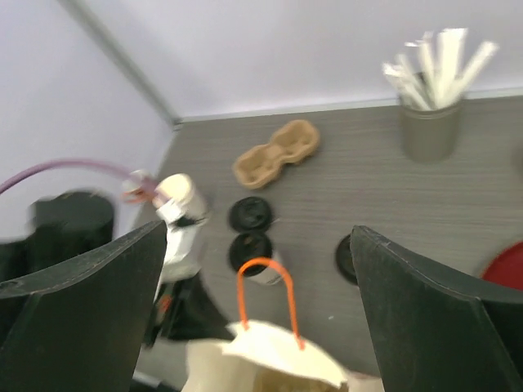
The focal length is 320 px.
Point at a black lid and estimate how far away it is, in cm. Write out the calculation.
Location: (251, 212)
Opposite edges: (229, 215), (271, 212)
Size in pixels = √((271 − 229)² + (215 − 212)²) = 42 px
Physical size ≈ 9.5 cm
Distance from the camera = focal length × physical size / size in pixels = 320 × 9.5 / 42 = 72.4 cm
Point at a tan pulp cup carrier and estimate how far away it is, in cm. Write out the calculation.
Location: (295, 142)
Opposite edges: (239, 180), (315, 128)
Size in pixels = √((315 − 239)² + (180 − 128)²) = 92 px
Physical size ≈ 21.4 cm
Distance from the camera = focal length × physical size / size in pixels = 320 × 21.4 / 92 = 74.4 cm
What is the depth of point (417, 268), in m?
0.091
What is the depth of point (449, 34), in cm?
51.6
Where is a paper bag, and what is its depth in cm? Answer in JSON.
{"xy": [267, 357], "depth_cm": 36.2}
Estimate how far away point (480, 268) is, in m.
0.528
